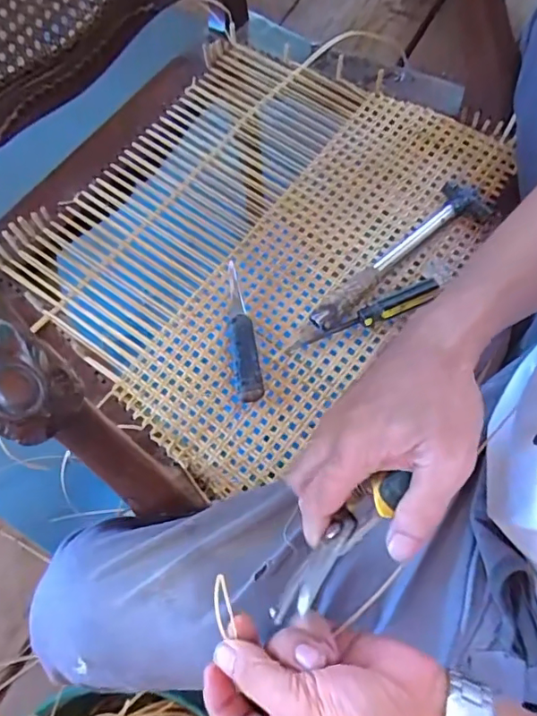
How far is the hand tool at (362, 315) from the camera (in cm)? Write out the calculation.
Edges: (289, 346), (440, 287)
Real span parallel to the image plane ≈ 16.7 cm
Span in pixels = √((440 - 289)² + (346 - 287)²) = 162 px
Focal length ≈ 530 px
Distance from the camera = focal length × real span / span in pixels = 530 × 16.7 / 162 = 54.6 cm
